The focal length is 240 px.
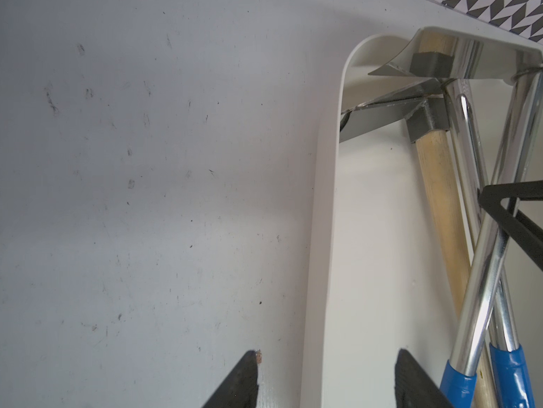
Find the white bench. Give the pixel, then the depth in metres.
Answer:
[140,178], 0.209 metres

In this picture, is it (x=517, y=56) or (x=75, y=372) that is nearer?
(x=517, y=56)

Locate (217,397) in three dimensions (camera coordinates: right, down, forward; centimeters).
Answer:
(-1.5, 5.1, 6.8)

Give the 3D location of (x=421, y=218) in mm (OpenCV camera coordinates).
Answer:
(179, 16, 256)

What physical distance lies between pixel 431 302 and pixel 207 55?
33.7 centimetres

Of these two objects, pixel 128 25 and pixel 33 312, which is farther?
pixel 128 25

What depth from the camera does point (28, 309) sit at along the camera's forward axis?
18.4 cm

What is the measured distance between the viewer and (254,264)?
21.5 cm

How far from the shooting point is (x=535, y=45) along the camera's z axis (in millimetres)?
368

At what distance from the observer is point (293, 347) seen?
0.210 m

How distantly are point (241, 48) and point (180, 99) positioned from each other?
0.079m

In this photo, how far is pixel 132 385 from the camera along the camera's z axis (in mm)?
187

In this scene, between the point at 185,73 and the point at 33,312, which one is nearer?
the point at 33,312

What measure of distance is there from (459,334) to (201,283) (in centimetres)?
22.3

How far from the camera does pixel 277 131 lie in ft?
0.784

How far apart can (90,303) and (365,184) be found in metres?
0.257

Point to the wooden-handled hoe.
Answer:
[439,200]

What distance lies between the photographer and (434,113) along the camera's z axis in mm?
219

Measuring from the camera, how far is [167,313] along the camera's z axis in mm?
198

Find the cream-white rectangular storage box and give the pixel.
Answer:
(323, 251)
